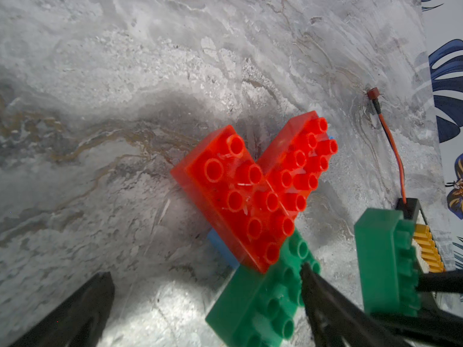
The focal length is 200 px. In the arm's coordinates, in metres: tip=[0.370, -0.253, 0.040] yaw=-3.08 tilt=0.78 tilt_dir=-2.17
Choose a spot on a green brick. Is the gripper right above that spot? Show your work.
Green brick: pixel (251, 316)
Going straight down, the gripper lands at: (184, 267)
Error right in the image ~ 0.015 m
Error up in the image ~ -0.011 m
Image right, in the arm's axes = (cos(yaw), sin(yaw)) = (cos(-3.08), sin(-3.08)) = (-0.998, -0.062)
Image up, in the arm's axes = (-sin(yaw), cos(yaw)) = (0.062, -0.998)
Move = error right * image right + error up * image up = 0.015 * (-0.998, -0.062) + (-0.011) * (0.062, -0.998) = (-0.016, 0.010) m
New position = tip + move = (0.370, -0.253) + (-0.016, 0.010) = (0.354, -0.243) m
Distance to move = sqrt((-0.016)**2 + 0.010**2) = 0.019 m
Lined up (within 0.02 m)? 0.019 < 0.02, so yes
